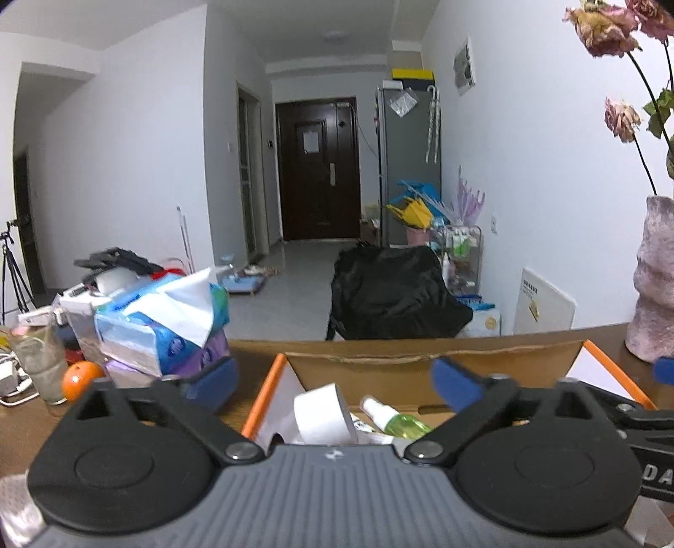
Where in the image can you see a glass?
(40, 362)

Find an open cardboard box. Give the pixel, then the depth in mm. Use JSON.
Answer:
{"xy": [421, 364], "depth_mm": 283}

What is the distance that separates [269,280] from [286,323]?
3.159ft

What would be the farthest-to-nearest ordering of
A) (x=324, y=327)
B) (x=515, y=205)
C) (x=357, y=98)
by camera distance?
1. (x=357, y=98)
2. (x=324, y=327)
3. (x=515, y=205)

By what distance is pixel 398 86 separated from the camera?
240.5cm

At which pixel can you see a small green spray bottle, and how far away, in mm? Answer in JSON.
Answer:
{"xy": [394, 417], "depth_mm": 257}

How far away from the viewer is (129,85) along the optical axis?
79.44 inches

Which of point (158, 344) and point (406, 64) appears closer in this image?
point (158, 344)

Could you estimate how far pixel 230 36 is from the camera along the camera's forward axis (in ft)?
7.854

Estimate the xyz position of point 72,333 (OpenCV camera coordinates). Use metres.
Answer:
(-0.375, 0.074, 0.328)

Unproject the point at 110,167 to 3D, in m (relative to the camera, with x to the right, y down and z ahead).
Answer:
(-2.114, -1.067, 2.264)

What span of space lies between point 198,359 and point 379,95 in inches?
110.33

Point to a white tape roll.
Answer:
(322, 409)

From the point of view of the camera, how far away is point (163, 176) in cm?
230.1

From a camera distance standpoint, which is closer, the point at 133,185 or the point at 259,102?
the point at 133,185

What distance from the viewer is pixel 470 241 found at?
169.3cm

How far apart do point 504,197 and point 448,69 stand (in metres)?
1.361

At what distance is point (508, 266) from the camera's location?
4.598 feet

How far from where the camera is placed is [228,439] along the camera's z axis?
0.208ft

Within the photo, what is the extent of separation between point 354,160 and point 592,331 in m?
4.266

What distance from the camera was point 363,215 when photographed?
4.504m
